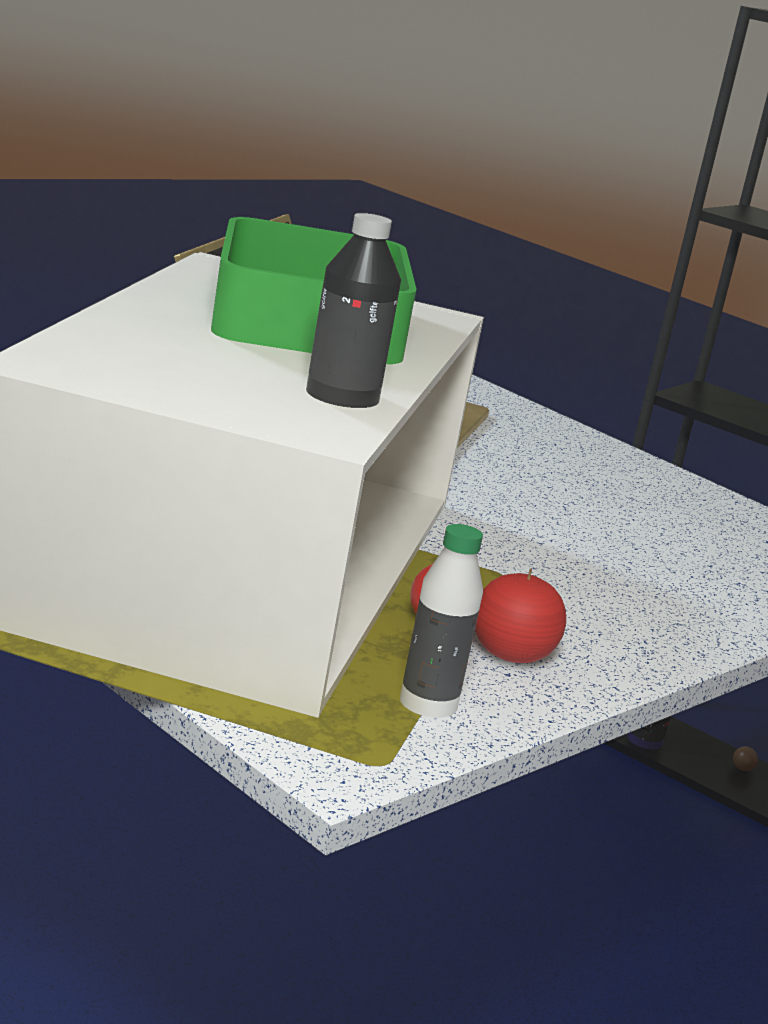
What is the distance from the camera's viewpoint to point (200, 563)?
1218 millimetres

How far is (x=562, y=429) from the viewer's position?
6.728 ft

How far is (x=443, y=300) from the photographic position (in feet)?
18.466

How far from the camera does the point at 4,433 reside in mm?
1220

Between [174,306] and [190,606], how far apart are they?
1.186ft

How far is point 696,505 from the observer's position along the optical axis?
6.120ft

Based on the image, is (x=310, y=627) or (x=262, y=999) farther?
(x=262, y=999)

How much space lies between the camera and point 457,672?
126.2 cm

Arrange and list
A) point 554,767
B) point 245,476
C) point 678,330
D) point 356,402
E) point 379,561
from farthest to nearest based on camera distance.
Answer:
point 678,330
point 554,767
point 379,561
point 356,402
point 245,476

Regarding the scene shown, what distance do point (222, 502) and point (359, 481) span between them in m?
0.111

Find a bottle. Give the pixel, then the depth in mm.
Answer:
(444, 626), 1241 mm

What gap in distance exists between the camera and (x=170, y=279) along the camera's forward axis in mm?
1561

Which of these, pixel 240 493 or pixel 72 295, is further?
pixel 72 295

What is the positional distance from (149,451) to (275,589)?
14.3 centimetres

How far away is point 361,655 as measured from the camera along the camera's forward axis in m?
1.351

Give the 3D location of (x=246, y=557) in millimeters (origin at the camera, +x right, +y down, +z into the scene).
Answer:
(-106, 35, 1207)

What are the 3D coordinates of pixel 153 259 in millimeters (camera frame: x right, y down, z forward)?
(-801, -877, 5448)

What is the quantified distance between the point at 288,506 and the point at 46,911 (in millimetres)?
1119
